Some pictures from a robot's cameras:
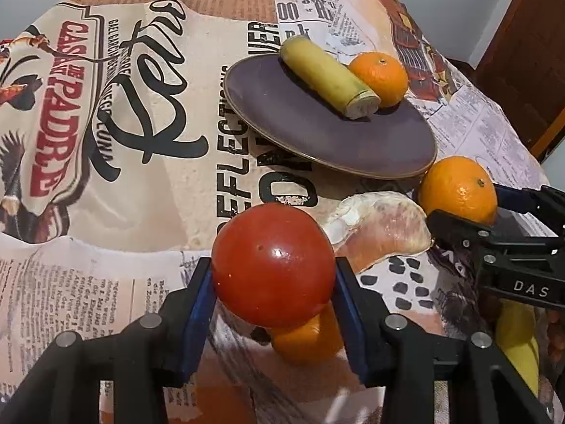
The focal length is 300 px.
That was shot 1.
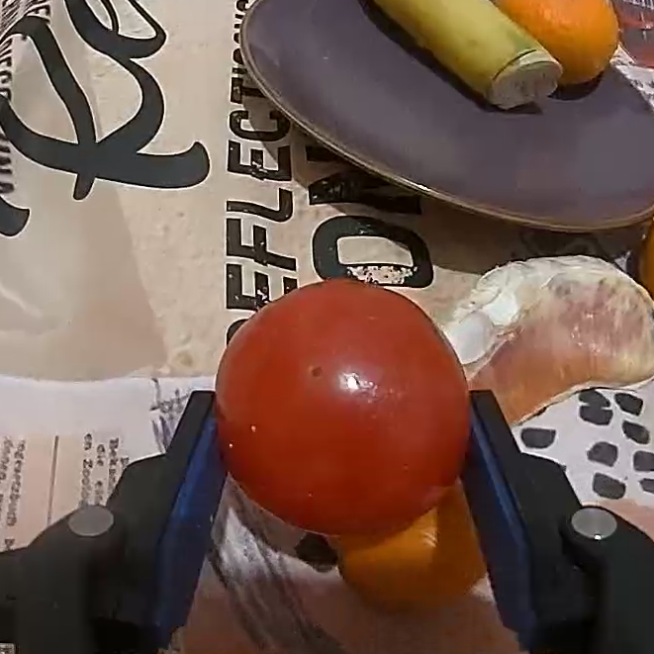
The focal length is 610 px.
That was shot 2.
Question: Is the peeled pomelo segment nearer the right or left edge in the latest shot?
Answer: Right.

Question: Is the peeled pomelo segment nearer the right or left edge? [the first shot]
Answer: Right.

